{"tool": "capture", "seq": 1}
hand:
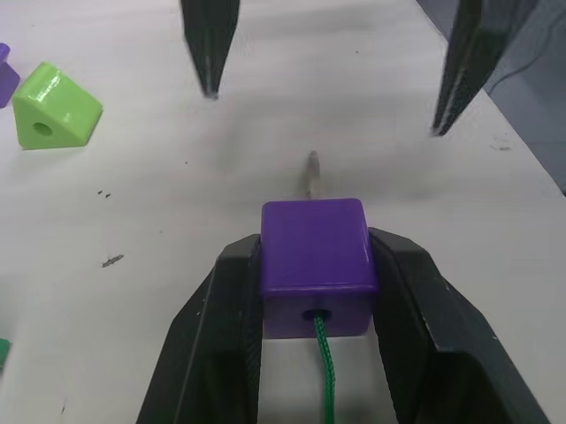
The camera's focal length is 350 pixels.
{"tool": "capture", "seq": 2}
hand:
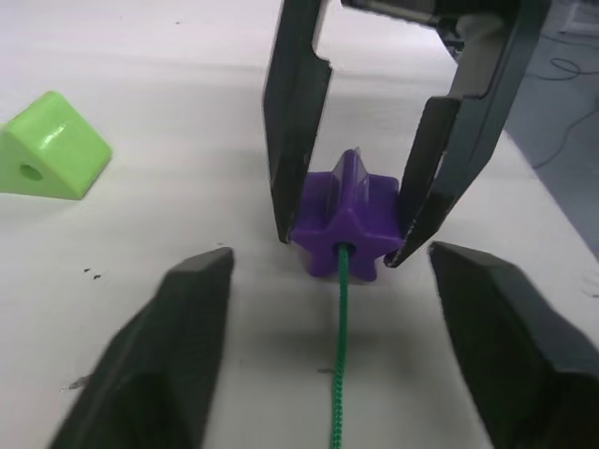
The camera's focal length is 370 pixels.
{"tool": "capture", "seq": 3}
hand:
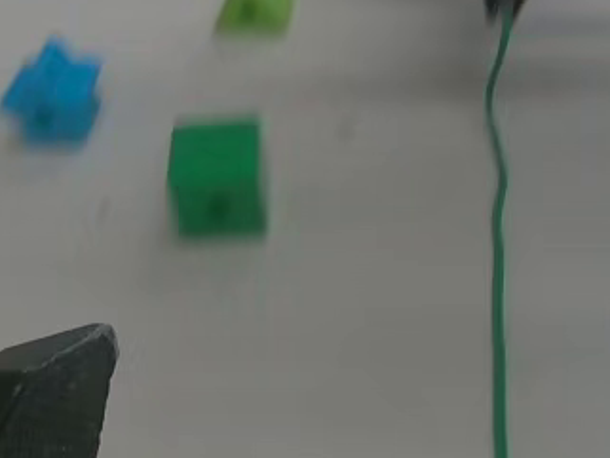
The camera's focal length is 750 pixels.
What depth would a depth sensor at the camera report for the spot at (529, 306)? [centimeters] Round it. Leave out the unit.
21
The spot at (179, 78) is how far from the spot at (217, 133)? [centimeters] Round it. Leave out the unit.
7
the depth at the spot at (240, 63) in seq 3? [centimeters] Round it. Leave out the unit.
31
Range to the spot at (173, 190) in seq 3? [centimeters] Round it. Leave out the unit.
24
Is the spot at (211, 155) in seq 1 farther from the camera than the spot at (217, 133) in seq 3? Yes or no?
No.
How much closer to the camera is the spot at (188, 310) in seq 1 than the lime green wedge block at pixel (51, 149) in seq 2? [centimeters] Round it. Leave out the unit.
6
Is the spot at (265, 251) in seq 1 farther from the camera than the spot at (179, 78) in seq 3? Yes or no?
No.
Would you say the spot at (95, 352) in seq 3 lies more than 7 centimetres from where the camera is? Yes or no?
Yes.
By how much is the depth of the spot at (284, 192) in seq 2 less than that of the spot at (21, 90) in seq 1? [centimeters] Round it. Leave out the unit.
5
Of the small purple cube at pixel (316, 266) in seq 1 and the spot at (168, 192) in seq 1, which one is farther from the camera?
spot at (168, 192) in seq 1
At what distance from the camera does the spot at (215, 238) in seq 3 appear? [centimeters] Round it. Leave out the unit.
25
